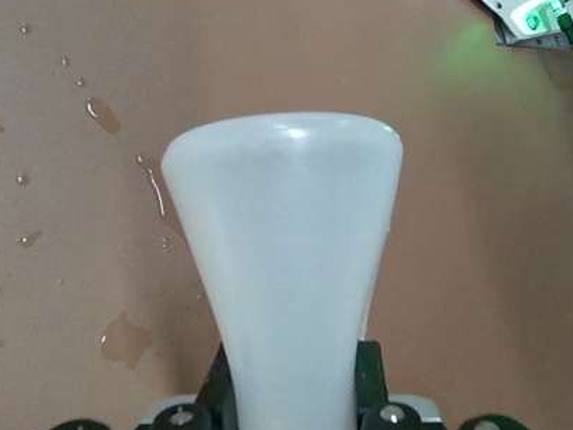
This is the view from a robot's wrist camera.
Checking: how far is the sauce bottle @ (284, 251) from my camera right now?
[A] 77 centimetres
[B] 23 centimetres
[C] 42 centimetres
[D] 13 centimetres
D
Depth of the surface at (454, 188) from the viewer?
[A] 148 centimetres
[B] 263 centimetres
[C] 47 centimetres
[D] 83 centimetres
C
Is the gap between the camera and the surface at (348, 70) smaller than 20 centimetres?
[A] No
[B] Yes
A
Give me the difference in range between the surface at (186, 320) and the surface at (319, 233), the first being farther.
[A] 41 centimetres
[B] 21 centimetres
B
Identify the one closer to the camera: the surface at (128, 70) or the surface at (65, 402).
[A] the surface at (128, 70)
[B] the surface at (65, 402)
B
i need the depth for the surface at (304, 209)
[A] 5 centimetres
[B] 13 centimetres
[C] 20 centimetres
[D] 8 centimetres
B
